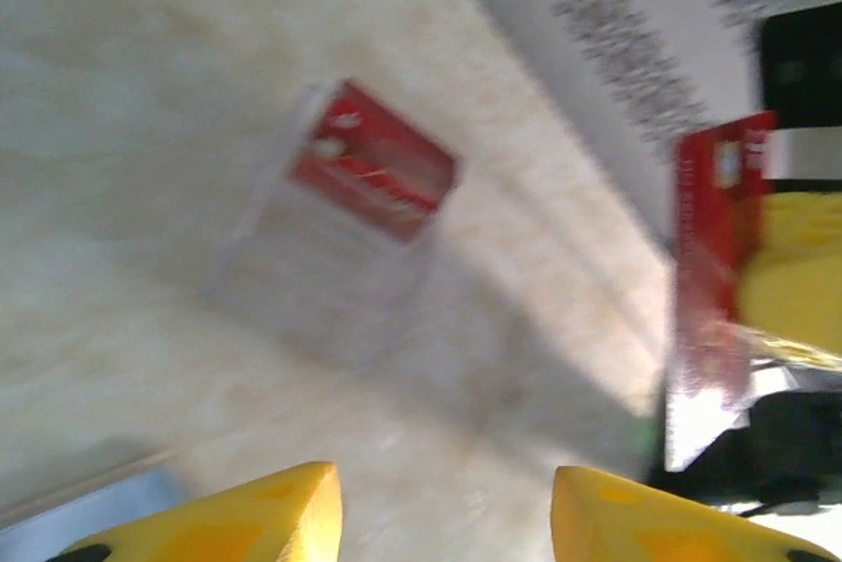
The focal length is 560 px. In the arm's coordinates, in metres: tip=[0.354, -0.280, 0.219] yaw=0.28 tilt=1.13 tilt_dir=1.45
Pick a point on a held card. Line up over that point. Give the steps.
Held card: pixel (712, 285)
Spot straight below the gripper: (131, 558)
Offset right in the image ≈ 0.063 m
Offset up in the image ≈ 0.054 m
Image right, in the arm's axes = (cos(yaw), sin(yaw)) = (cos(0.28), sin(0.28)) = (0.961, 0.276)
Image up, in the arm's axes = (-sin(yaw), cos(yaw)) = (-0.276, 0.961)
Move = offset right × image right + offset up × image up = 0.063 × (0.961, 0.276) + 0.054 × (-0.276, 0.961) = (0.046, 0.069) m
Goal = tip + move = (0.354, -0.280) + (0.046, 0.069) = (0.400, -0.211) m
Length of the move = √(0.046² + 0.069²) = 0.083 m
Lined up to begin with (within 0.02 m)? 0.083 ≥ 0.02, so no
